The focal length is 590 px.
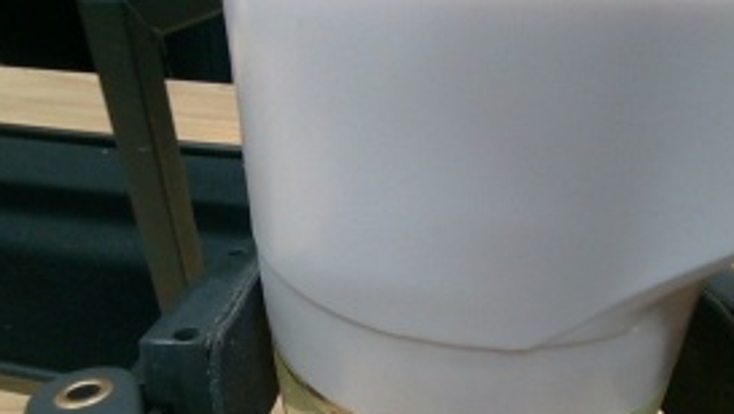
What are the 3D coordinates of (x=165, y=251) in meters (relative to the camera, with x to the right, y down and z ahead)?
(-0.036, 0.008, 0.108)

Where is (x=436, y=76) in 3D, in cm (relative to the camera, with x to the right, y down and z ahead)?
(0.5, -1.0, 4.4)

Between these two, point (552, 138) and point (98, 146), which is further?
point (98, 146)

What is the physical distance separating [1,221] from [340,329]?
0.767 ft

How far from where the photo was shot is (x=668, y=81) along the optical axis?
0.139 ft

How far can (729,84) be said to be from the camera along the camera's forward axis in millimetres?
43

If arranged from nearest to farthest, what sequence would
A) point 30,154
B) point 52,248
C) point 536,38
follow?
1. point 536,38
2. point 52,248
3. point 30,154

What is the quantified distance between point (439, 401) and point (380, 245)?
0.018m

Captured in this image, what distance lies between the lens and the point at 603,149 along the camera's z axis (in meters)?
0.045

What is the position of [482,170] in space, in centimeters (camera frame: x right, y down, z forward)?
(0.9, -0.3, 4.7)

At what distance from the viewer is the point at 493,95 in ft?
0.143

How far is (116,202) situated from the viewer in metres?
0.261

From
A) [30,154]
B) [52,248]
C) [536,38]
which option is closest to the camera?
[536,38]

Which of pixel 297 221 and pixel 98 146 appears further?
pixel 98 146

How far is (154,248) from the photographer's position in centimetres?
11.0

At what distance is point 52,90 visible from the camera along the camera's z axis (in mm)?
436

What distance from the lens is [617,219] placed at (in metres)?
0.048

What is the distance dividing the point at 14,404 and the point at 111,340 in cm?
2.9

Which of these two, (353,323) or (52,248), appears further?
(52,248)

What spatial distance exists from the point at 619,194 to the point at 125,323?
173mm

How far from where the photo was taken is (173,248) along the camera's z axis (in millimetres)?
110

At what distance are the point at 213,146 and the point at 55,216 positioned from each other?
0.084 metres
